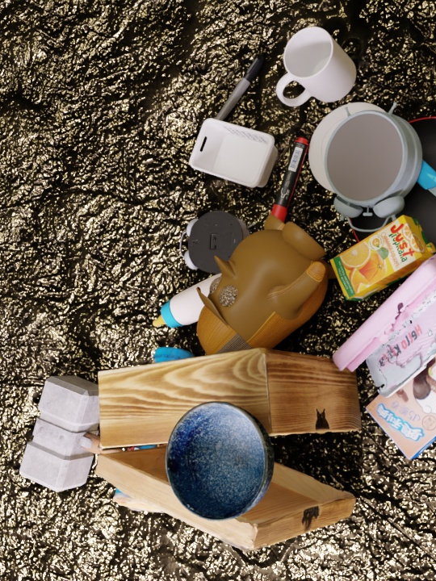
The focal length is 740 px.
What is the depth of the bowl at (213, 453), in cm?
74.0
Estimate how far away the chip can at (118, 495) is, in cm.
106.7
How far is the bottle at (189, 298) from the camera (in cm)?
111.8
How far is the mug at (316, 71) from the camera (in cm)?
104.9
